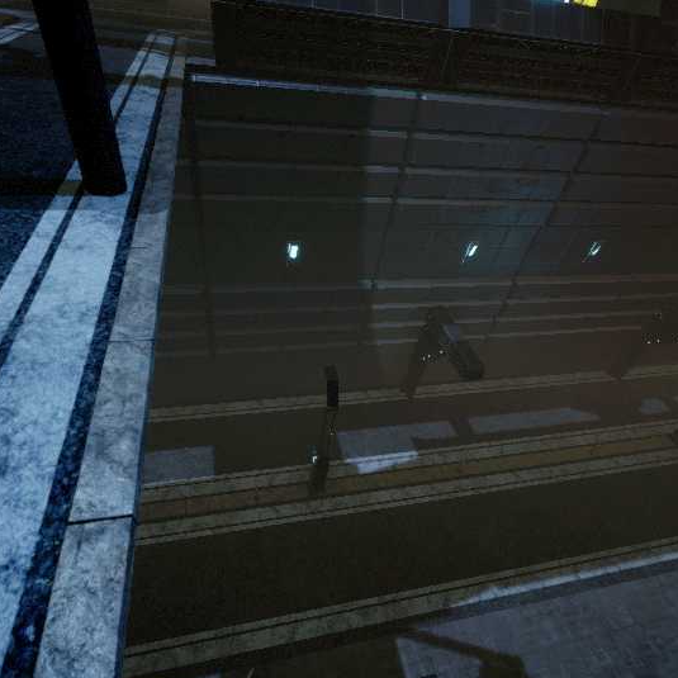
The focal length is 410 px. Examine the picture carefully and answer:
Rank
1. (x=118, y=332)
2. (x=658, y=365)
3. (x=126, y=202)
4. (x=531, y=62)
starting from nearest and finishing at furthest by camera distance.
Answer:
(x=118, y=332) < (x=126, y=202) < (x=531, y=62) < (x=658, y=365)

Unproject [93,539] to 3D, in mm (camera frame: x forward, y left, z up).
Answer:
(1693, 1096, -893)

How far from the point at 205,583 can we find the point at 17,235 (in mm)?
12155

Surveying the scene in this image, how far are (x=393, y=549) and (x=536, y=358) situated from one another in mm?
12528

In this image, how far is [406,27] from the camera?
10840 millimetres

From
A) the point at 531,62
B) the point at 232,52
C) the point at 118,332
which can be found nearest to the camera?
the point at 118,332

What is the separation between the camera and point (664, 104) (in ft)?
46.8

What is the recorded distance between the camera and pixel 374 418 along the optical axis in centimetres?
1803

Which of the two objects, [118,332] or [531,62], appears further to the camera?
[531,62]

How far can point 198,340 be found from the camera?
14.8 metres

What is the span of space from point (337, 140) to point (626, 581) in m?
17.4

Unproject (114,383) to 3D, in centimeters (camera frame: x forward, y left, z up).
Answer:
(236, 136, -27)

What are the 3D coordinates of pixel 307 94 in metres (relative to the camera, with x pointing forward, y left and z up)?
(10.61, 0.83, 6.13)

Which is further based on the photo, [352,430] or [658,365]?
[658,365]

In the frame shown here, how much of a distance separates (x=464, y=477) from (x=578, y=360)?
1035cm

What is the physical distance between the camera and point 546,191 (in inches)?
565

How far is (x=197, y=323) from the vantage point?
14.3 m

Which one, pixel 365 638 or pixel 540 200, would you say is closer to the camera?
pixel 365 638

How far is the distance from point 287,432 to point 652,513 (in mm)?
14955

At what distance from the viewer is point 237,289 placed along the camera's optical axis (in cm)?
1386

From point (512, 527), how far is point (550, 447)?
4.89 m

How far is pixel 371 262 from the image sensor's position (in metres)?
14.7

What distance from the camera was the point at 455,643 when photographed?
11.9 metres
